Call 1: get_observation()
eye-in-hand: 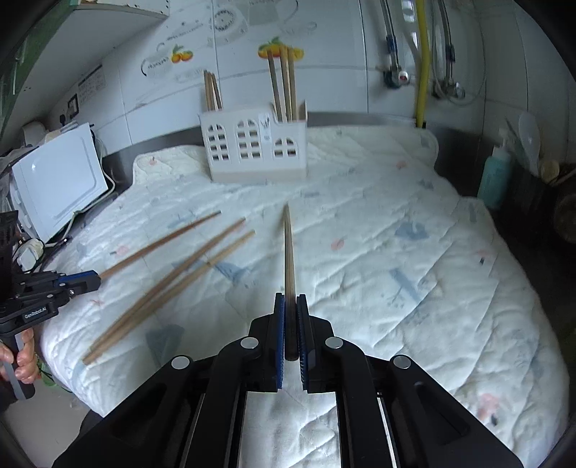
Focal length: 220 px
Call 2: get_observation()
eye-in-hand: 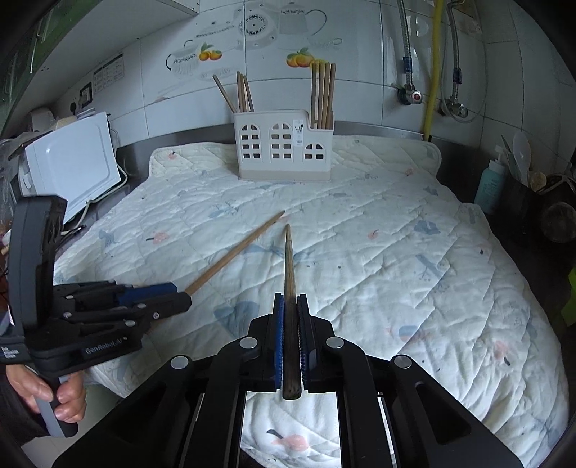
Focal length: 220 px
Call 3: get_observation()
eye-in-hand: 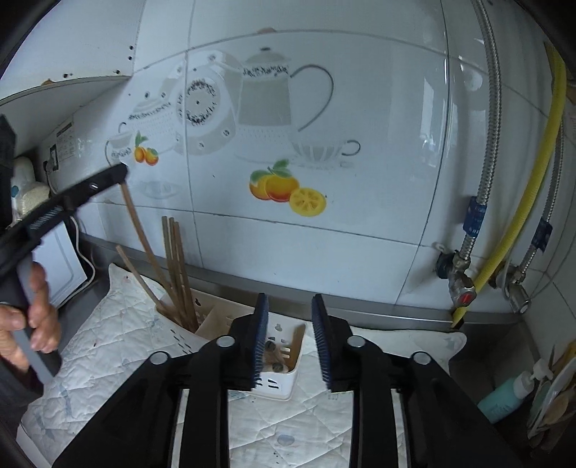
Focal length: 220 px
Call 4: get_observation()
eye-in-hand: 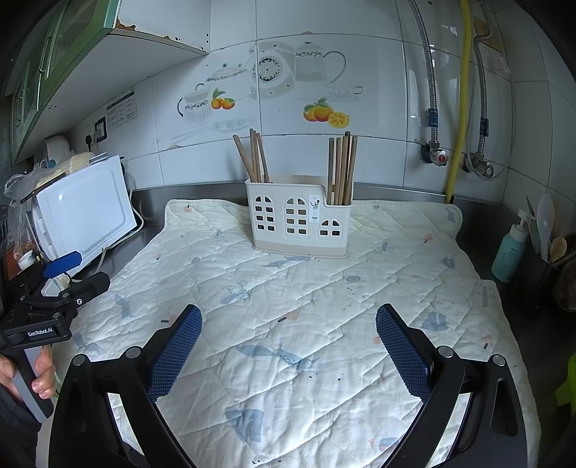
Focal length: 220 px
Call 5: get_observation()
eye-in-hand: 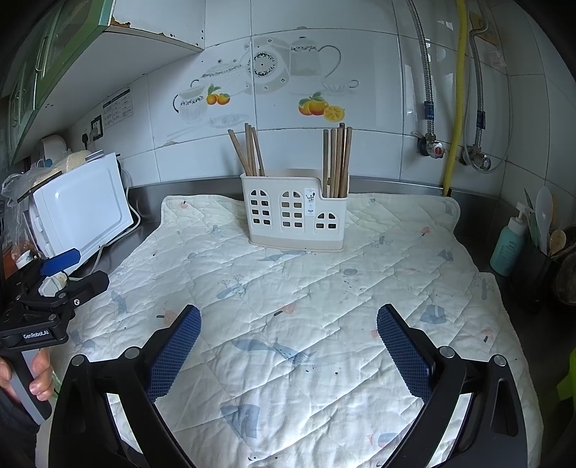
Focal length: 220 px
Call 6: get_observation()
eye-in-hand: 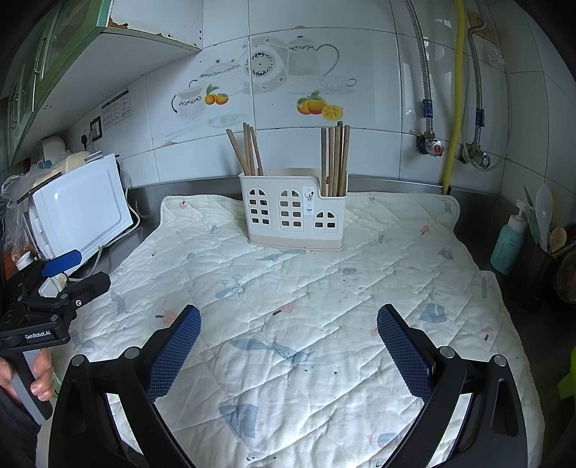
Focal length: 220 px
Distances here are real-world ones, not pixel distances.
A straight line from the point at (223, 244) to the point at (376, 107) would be 18 in long.
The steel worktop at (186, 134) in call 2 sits 20 in from the camera.
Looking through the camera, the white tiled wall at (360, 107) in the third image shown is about 8 in away.
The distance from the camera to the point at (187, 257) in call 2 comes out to 10 in.
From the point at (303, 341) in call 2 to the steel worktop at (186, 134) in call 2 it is 24 in.
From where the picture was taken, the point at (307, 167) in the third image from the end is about 19 in away.
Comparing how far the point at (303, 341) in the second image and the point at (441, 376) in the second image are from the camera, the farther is the point at (441, 376) in the second image.
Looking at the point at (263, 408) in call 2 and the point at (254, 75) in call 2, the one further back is the point at (254, 75) in call 2.
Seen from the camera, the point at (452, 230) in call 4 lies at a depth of 17 in.
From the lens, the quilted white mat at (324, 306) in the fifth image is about 12 in away.
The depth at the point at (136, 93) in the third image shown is 9 in.
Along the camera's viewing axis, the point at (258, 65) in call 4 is 15 in out.
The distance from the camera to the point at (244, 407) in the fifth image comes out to 7 in.
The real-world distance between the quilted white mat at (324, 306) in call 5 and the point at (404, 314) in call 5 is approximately 5 in.
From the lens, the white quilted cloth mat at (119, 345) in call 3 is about 12 in away.
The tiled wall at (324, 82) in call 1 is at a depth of 15 in.
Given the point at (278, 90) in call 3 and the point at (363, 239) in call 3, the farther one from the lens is the point at (363, 239) in call 3.
